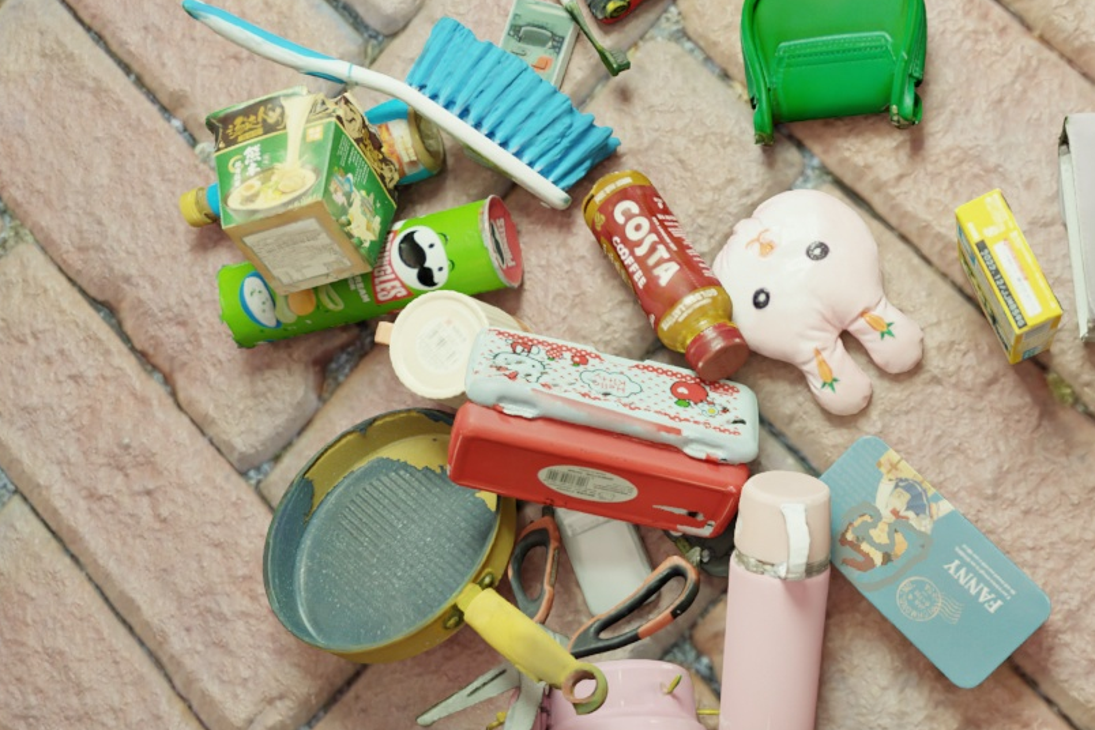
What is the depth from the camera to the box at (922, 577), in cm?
84.5
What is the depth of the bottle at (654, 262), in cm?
88.6
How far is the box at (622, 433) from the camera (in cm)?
85.3
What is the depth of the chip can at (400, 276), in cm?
97.1
